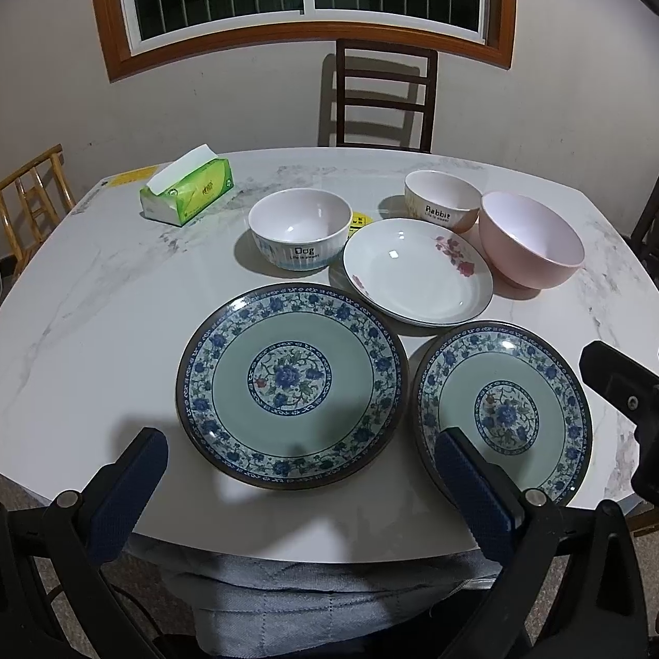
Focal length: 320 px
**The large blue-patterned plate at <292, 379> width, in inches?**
My estimate is 7.7 inches.

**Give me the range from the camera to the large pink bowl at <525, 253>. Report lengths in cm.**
Around 26.3 centimetres.

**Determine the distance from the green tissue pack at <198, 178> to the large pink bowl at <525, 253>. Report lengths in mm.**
453 millimetres

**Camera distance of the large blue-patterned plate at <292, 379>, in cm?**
I'd estimate 27.6 centimetres.

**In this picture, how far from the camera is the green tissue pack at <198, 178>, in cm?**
42.8 centimetres, roughly.

